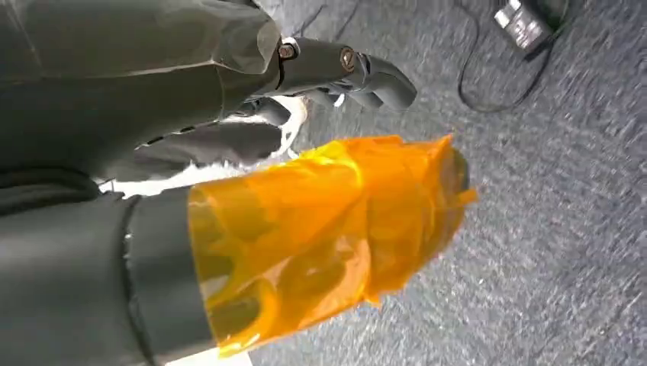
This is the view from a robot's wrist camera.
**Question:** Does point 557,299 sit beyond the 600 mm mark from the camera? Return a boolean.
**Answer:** false

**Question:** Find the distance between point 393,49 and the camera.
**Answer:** 721 mm

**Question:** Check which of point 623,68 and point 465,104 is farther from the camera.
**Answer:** point 465,104

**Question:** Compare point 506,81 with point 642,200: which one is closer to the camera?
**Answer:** point 642,200

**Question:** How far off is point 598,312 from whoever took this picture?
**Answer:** 422 mm

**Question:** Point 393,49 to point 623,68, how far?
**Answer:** 407 mm

